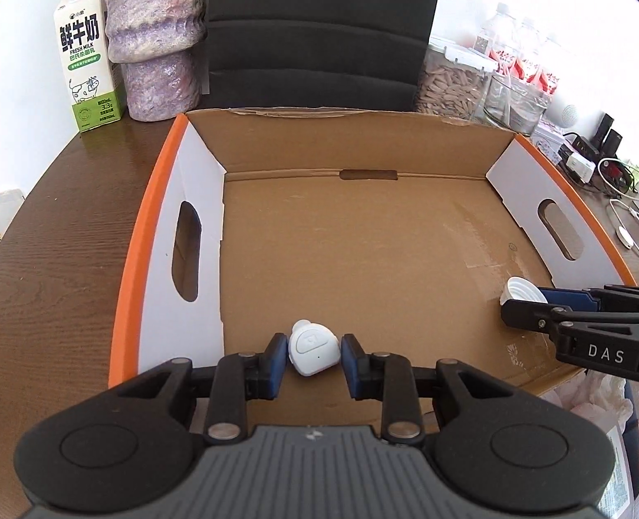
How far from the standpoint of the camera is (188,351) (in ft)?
0.423

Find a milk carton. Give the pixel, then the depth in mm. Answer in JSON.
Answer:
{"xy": [89, 59], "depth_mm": 252}

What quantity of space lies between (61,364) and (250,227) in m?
0.174

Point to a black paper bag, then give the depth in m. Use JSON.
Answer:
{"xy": [313, 52], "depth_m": 0.296}

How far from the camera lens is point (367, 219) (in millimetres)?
247

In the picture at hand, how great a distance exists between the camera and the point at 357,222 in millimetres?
243

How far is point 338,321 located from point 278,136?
0.146 metres

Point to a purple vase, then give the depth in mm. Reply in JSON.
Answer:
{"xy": [157, 52], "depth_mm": 257}

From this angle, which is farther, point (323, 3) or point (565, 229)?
point (323, 3)

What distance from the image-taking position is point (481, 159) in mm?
285

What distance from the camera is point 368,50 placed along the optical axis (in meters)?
0.296

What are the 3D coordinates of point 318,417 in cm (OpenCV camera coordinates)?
(0.0, 8.5, 15.1)

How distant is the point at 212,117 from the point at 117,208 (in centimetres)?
12.3

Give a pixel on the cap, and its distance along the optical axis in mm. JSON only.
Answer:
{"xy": [519, 290], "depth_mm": 194}

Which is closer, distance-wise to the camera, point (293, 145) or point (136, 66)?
point (293, 145)

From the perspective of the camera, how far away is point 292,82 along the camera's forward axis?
323 mm

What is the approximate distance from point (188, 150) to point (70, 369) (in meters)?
0.170

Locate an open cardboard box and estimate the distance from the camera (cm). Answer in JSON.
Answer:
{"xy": [383, 253], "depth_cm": 22.7}

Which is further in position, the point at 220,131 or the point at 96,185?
the point at 96,185

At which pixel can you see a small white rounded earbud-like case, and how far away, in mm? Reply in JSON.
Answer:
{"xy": [313, 350], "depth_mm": 150}

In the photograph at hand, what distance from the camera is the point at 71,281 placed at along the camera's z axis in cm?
18.1

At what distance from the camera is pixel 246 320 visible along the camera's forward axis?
0.597ft

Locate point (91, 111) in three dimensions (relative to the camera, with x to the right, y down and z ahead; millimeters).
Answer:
(-323, -213, 308)
